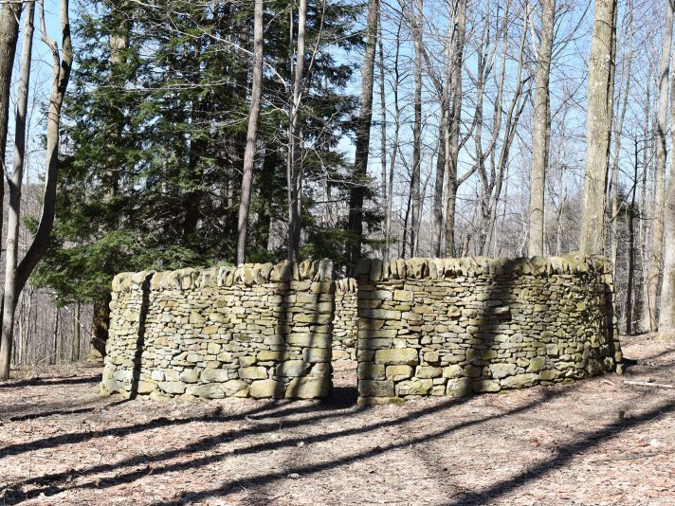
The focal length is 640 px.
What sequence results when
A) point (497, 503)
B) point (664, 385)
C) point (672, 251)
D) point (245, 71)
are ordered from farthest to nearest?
point (245, 71), point (672, 251), point (664, 385), point (497, 503)

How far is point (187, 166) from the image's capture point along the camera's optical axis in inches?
575

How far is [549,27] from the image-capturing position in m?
13.0

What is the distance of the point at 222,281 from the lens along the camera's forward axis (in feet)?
30.5

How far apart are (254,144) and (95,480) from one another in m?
8.57

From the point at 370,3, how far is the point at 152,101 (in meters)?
6.67

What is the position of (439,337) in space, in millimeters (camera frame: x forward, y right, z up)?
(8788, 1406, -1170)

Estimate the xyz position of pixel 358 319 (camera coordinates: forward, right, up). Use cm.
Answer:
(881, 29, -92)

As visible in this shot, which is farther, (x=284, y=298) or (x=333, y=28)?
(x=333, y=28)

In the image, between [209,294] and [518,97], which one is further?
[518,97]

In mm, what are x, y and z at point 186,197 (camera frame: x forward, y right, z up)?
(14992, -3518, 1291)

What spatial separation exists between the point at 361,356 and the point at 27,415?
446 cm

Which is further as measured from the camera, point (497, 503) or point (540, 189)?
point (540, 189)

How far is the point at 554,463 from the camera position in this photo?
569cm

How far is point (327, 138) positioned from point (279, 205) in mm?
2218

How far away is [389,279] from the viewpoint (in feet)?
29.1

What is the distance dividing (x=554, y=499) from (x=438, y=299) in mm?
4272

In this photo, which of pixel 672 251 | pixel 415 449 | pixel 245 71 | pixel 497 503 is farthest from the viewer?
pixel 245 71

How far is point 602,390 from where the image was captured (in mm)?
8808

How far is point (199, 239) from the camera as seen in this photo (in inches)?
578

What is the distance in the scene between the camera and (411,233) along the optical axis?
87.6 ft

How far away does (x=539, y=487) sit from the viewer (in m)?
5.06

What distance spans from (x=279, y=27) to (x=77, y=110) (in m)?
5.08
